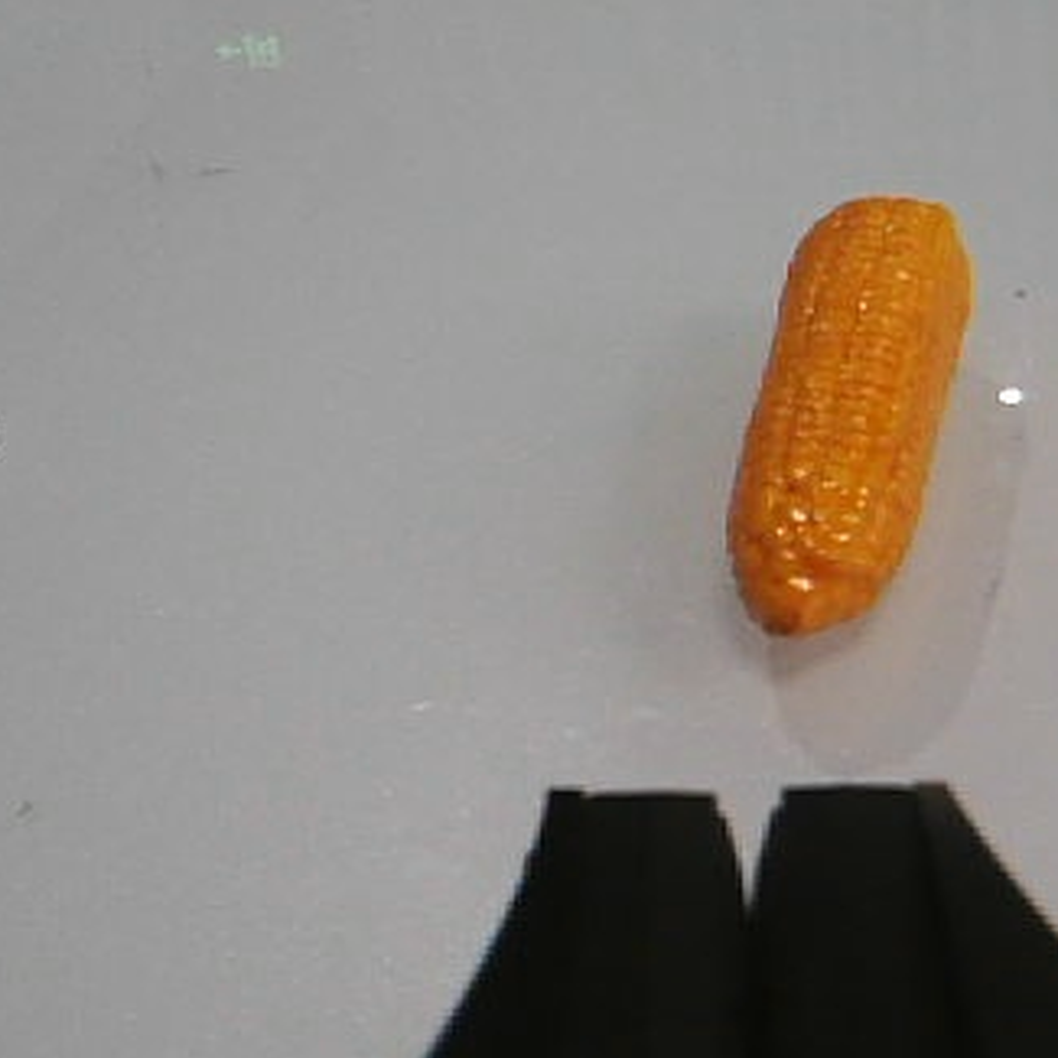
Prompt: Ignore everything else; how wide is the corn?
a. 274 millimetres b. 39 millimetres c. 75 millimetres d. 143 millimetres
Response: b

